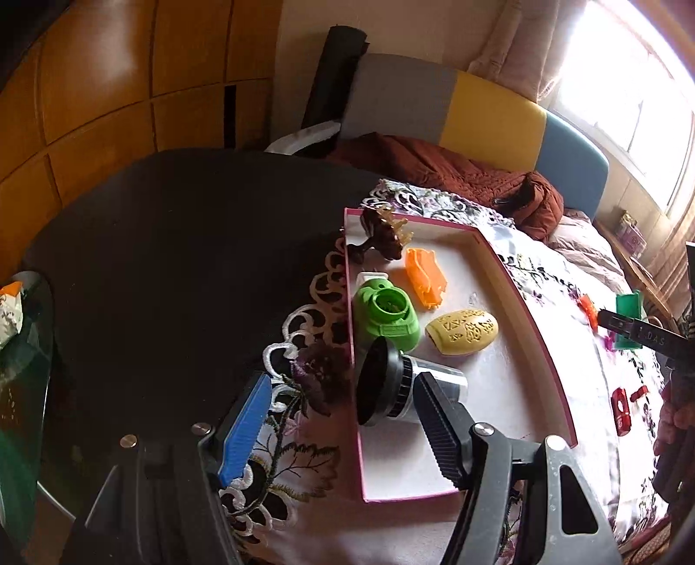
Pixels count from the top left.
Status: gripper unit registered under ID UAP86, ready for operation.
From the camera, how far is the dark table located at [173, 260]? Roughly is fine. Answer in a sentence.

I'd say 256 millimetres.

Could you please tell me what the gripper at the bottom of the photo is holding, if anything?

The gripper does not appear to be holding anything, as its jaws are open.

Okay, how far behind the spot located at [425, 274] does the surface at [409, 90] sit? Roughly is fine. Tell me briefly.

Around 465 millimetres, I think.

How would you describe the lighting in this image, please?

Bright daylight from the window.

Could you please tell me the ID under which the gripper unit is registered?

The gripper unit is registered under ID UAP86.

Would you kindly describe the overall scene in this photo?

A shallow tray with pink edges holds several small objects, including a green item, an orange item and a yellow oval piece, on a patterned cloth. A dark surface is on the left, with curved wooden panels behind it. In the background are a padded panel in grey, yellow and blue, a reddish-brown fabric and a curtained window.

